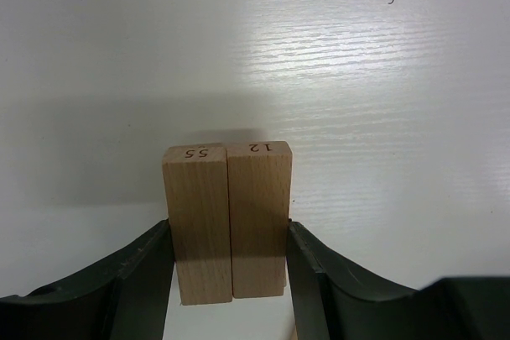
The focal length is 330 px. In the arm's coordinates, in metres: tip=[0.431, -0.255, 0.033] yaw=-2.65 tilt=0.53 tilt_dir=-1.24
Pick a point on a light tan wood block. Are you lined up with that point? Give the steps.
Light tan wood block: pixel (195, 182)
Spot straight below the gripper: (229, 228)
Offset right in the picture ≈ -0.013 m
Offset up in the picture ≈ 0.026 m
Picture right, in the arm's axes = (cos(yaw), sin(yaw)) = (cos(-2.65), sin(-2.65)) = (-0.882, -0.472)
Picture up, in the arm's axes = (-sin(yaw), cos(yaw)) = (0.472, -0.882)
Move = offset right × picture right + offset up × picture up = -0.013 × (-0.882, -0.472) + 0.026 × (0.472, -0.882) = (0.024, -0.017) m
New position = tip + move = (0.431, -0.255) + (0.024, -0.017) = (0.455, -0.272) m
Length of the move = √(0.024² + (-0.017)²) = 0.029 m
Lined up (within 0.02 m)? 0.029 ≥ 0.02, so no
